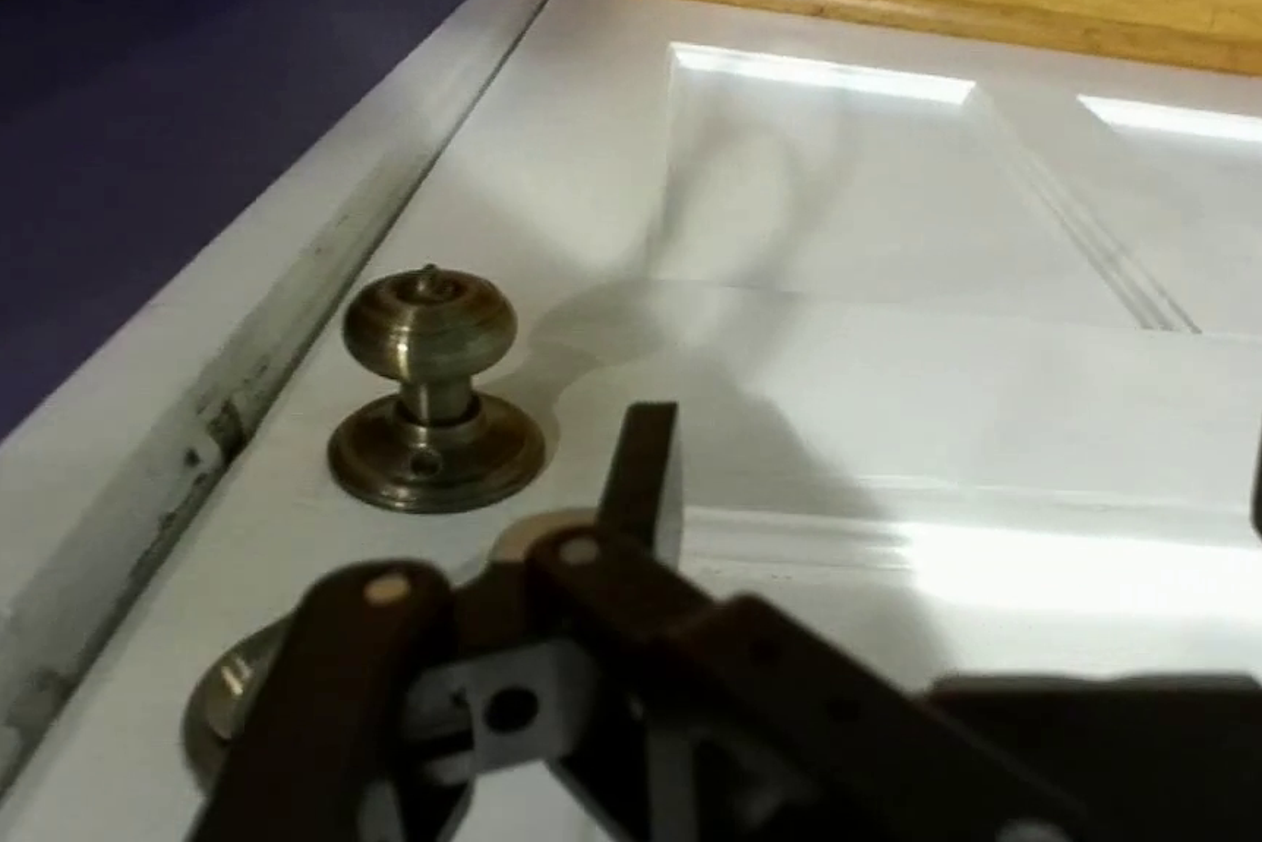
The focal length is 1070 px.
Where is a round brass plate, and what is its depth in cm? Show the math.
Position in the image: (412, 466)
Edges: (330, 457), (543, 450)
Size in the image = √((543 − 330)² + (457 − 450)²) = 213 px
Real size ≈ 6.7 cm
Distance from the camera = focal length × real size / size in the image = 1070 × 6.7 / 213 = 33.7 cm
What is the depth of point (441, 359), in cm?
32.7
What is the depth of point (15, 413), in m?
0.350
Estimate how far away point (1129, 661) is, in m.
0.345
